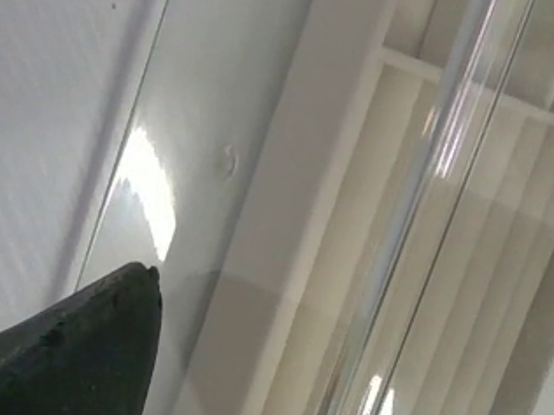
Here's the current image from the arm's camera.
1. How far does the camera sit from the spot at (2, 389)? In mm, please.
Approximately 92 mm
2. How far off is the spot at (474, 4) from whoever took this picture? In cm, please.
Approximately 22.9 cm
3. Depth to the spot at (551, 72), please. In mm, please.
Approximately 259 mm
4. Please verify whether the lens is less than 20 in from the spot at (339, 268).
Yes
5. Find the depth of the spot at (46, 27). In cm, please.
Approximately 17.2 cm
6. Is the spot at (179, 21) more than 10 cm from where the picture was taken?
Yes
